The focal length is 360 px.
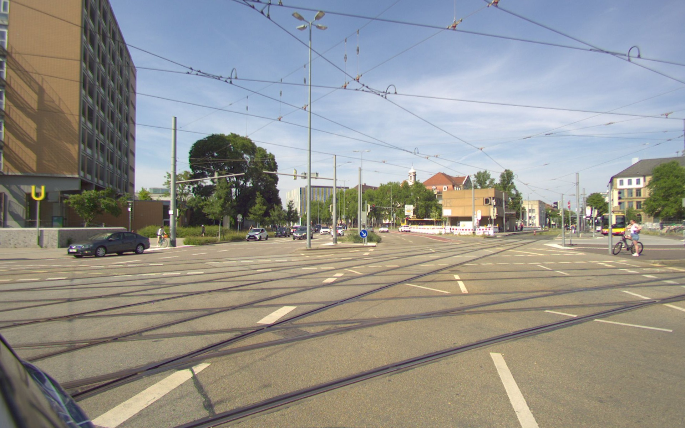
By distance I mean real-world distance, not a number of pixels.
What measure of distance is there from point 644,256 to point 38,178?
58.1 metres

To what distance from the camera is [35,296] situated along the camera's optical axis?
752cm

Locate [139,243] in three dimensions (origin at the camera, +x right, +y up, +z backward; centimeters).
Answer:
(-1249, -190, -2248)

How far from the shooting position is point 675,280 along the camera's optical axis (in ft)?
30.4

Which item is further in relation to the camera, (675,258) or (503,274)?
(675,258)

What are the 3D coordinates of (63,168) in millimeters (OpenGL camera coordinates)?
(-34343, 5435, -44710)

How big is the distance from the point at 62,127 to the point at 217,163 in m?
27.5

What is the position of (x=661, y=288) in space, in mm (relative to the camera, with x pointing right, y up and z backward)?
(7417, -1679, -8136)

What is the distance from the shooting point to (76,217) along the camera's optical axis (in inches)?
1899

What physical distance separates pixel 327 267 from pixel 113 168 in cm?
6690

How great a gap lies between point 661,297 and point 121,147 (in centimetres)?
8259

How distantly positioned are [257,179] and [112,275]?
192 feet

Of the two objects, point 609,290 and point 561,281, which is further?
point 561,281

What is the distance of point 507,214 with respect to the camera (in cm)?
6275

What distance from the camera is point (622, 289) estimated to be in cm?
802

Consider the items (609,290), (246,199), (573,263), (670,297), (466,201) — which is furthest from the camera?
(246,199)

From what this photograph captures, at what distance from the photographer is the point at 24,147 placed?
142 feet

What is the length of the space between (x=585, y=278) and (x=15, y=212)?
186ft

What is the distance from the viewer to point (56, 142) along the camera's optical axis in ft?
146

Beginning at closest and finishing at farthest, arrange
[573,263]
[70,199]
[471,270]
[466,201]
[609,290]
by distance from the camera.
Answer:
1. [609,290]
2. [471,270]
3. [573,263]
4. [70,199]
5. [466,201]

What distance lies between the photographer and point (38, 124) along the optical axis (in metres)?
44.0

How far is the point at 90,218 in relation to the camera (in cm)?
4571

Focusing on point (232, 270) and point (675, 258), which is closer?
point (232, 270)
